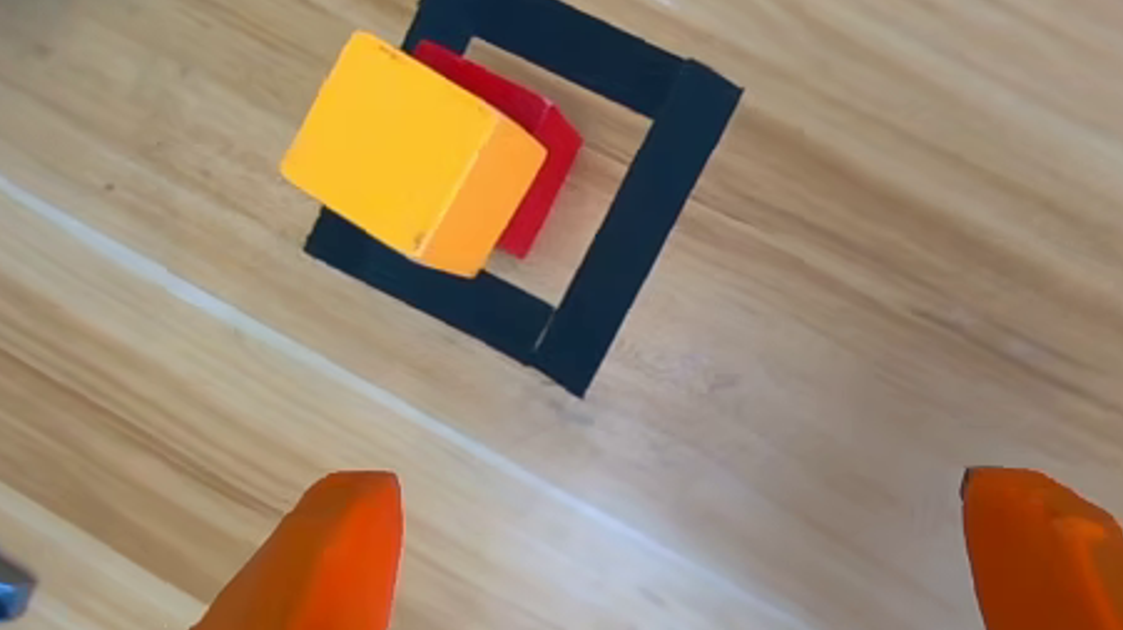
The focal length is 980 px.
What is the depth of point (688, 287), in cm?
29.0
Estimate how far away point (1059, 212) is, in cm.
27.2
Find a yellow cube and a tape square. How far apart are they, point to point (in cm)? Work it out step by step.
Yellow cube: pixel (414, 158), depth ≈ 22.1 cm
Tape square: pixel (641, 232), depth ≈ 29.1 cm
Difference in the image plane ≈ 5.1 cm
Depth difference = 29.1 − 22.1 = 7.0 cm
Straight-line distance = √(difference in the image plane² + depth difference²) = √(5.1² + 7.0²) = 8.7 cm
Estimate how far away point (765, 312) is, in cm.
28.7
